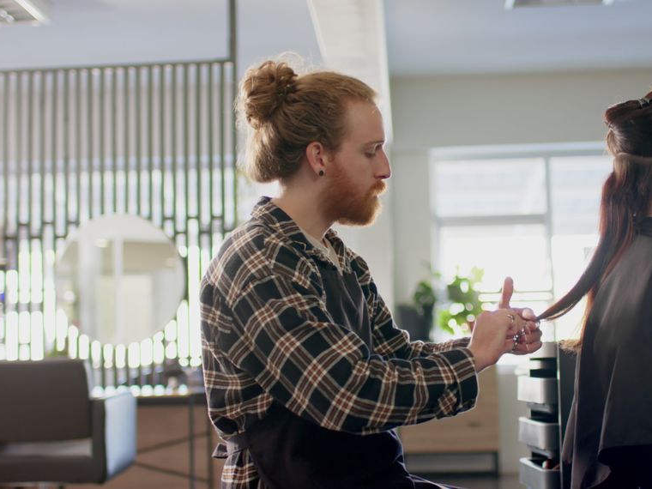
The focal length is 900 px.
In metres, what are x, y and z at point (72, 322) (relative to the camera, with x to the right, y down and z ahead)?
(-1.40, 0.43, 5.00)

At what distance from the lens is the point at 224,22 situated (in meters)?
5.32

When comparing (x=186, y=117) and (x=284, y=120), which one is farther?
(x=186, y=117)

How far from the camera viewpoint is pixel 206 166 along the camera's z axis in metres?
6.56

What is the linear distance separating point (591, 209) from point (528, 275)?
70 centimetres

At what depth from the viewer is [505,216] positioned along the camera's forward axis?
264 inches

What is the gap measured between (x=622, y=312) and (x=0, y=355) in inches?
190

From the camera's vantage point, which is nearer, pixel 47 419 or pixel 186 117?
pixel 47 419

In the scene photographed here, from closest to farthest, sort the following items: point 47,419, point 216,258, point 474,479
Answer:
point 216,258
point 47,419
point 474,479

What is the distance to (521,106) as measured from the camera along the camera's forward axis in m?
6.46

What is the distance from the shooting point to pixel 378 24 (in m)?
3.89

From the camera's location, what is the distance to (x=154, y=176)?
655 centimetres

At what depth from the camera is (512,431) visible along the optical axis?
6.19 m

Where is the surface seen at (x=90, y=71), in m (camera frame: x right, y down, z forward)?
(-1.29, -0.95, 4.96)

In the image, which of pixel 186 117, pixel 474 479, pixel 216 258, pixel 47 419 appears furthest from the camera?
pixel 474 479

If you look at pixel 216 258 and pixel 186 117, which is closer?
pixel 216 258

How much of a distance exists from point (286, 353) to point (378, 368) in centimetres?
13

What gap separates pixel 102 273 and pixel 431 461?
2621 millimetres

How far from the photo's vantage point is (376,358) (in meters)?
1.30

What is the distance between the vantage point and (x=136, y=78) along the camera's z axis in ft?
16.0

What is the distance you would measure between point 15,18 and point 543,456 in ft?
12.8

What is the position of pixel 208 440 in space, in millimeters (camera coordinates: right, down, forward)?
(-596, 990, 4548)

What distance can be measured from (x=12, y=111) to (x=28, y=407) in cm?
352
